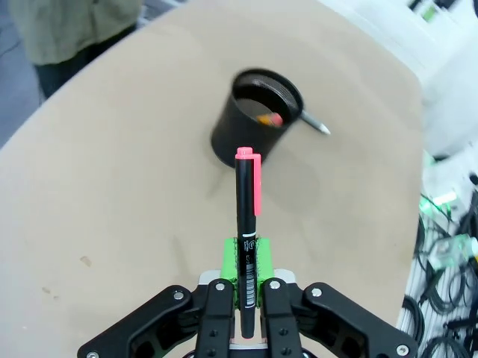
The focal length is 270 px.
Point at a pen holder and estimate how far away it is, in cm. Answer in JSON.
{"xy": [261, 91], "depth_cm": 29.6}
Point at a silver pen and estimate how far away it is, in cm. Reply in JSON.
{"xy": [312, 124], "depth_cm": 39.8}
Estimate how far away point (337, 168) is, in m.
0.385
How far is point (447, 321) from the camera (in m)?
0.512
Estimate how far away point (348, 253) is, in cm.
33.4
